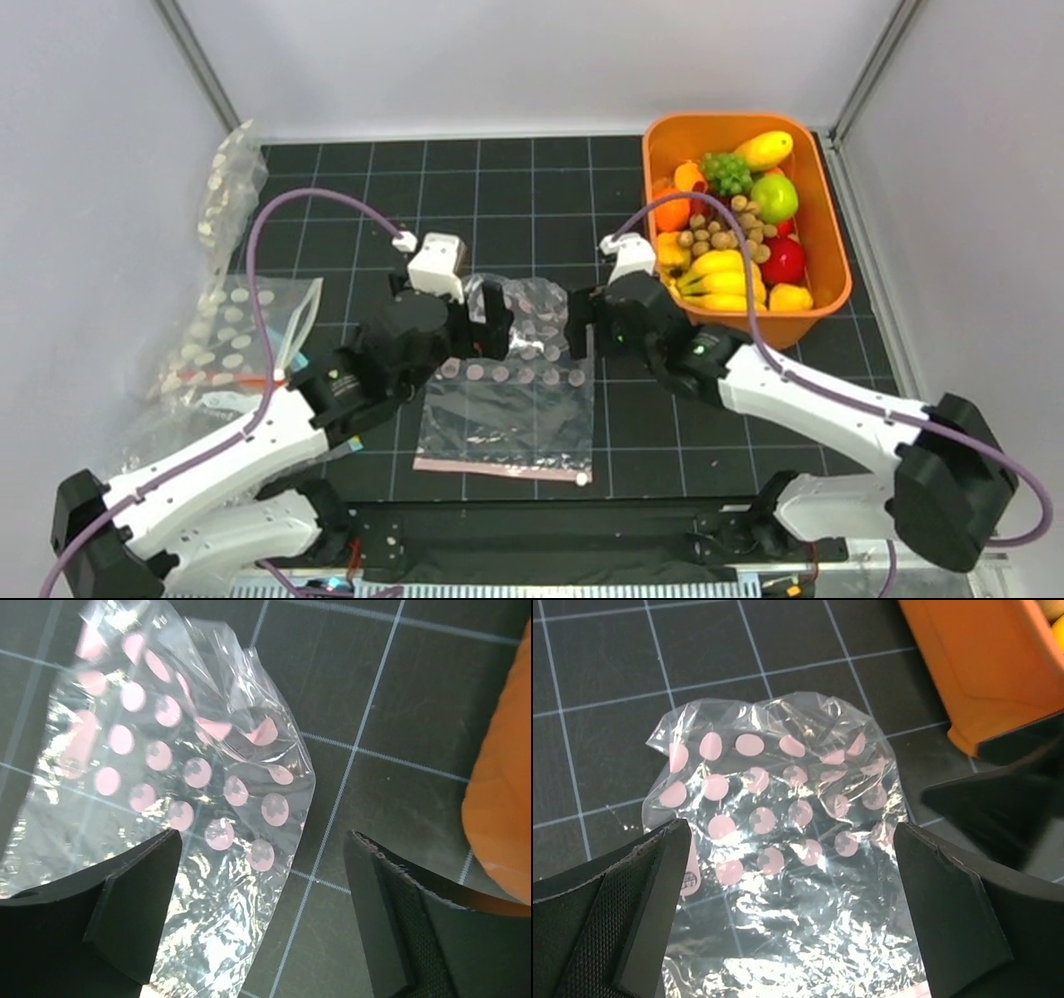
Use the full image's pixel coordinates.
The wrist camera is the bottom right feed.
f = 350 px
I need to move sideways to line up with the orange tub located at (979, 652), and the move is eighteen centimetres right.
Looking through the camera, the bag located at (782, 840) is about thirty-five centimetres away.
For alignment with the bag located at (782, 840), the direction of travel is left.
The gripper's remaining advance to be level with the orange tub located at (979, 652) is twenty-three centimetres.
